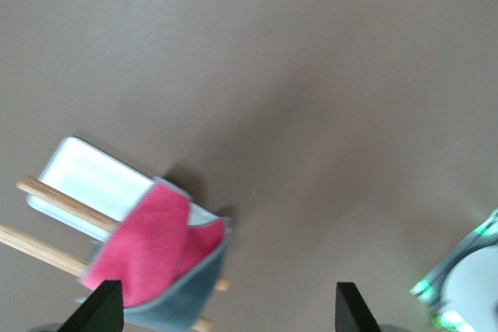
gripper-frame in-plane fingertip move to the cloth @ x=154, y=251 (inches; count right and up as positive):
[-3.6, -2.2]
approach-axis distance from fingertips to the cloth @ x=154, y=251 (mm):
200
